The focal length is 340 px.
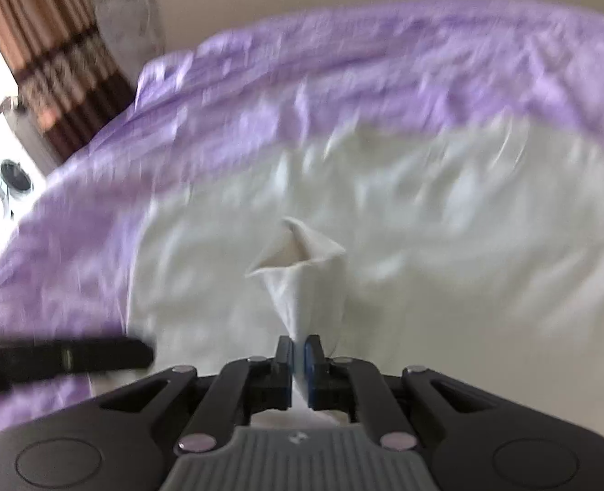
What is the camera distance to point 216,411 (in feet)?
0.210

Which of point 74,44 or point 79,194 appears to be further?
point 74,44

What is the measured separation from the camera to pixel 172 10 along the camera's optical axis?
1.414 meters

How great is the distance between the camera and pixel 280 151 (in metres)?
0.352

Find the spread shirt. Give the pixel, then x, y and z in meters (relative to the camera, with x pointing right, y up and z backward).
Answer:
[463, 229], at (0.120, 0.013, -0.234)

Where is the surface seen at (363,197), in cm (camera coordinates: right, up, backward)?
(5.2, 4.0, -28.3)

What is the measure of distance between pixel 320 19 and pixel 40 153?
5.927 ft

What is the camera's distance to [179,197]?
340 millimetres

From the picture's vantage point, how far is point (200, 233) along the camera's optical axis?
295 millimetres

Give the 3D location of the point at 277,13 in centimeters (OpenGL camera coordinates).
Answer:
(-11.3, 112.9, -137.0)

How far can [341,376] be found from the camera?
3.61 inches

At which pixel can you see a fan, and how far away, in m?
(14, 175), 1.623 m

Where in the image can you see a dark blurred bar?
(44, 362)

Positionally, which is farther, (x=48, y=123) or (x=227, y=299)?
(x=48, y=123)

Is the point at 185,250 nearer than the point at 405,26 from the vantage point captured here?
Yes

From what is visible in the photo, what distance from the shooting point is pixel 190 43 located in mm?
1550

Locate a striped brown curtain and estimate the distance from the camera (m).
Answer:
(53,47), 1.054 m

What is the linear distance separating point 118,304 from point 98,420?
239 millimetres

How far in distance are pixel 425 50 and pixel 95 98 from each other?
1561 millimetres

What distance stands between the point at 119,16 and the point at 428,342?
2001 millimetres

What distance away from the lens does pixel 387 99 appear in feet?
1.247
